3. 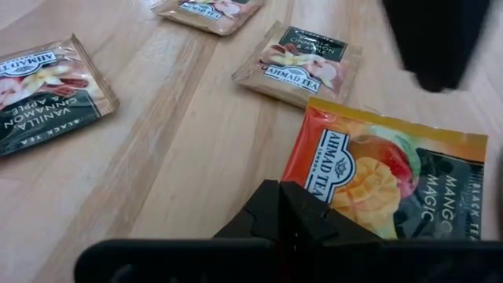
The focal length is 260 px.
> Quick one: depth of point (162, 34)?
14.5 cm.
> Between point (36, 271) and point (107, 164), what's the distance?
3.8 cm.
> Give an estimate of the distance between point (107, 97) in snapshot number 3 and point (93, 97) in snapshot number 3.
0.6 cm.
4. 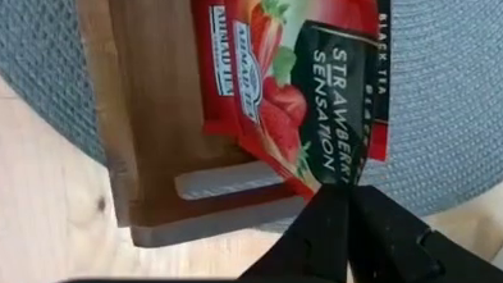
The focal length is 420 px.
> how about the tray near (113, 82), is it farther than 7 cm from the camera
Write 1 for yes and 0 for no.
1
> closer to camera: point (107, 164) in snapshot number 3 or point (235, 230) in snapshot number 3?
Point (235, 230) in snapshot number 3.
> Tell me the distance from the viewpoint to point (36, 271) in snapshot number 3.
7.6 cm.
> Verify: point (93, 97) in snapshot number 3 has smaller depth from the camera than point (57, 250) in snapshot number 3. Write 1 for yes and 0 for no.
0
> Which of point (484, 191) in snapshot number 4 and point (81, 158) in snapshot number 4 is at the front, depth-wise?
Point (81, 158) in snapshot number 4.
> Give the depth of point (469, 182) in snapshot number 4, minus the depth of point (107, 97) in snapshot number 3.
11.8 cm.
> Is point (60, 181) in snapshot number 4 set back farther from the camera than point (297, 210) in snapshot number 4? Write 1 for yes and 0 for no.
1
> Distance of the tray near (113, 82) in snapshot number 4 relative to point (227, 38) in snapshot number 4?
4.1 cm.
